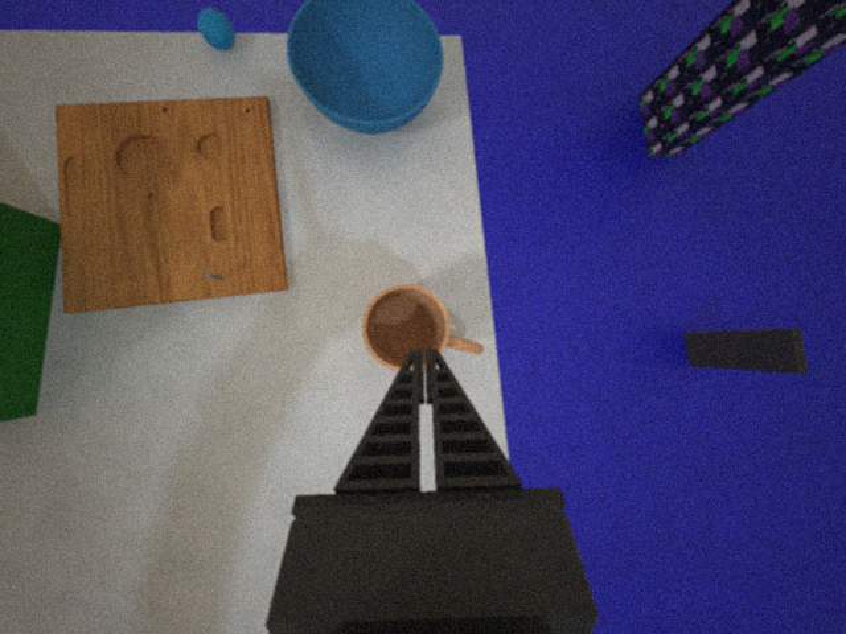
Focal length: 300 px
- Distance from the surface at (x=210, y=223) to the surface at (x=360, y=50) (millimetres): 244
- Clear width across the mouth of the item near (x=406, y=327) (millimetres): 66
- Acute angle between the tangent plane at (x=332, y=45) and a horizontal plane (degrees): 52
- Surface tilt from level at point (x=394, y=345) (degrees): 0
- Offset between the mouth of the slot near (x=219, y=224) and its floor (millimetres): 7
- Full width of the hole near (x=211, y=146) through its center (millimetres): 28
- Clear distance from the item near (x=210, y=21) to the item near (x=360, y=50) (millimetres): 82
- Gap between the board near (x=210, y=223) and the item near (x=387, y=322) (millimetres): 90
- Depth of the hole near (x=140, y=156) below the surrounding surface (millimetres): 6
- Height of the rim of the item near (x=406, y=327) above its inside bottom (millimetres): 64
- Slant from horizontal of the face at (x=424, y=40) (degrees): 70
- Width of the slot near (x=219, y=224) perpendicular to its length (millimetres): 17
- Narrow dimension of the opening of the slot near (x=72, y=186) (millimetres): 13
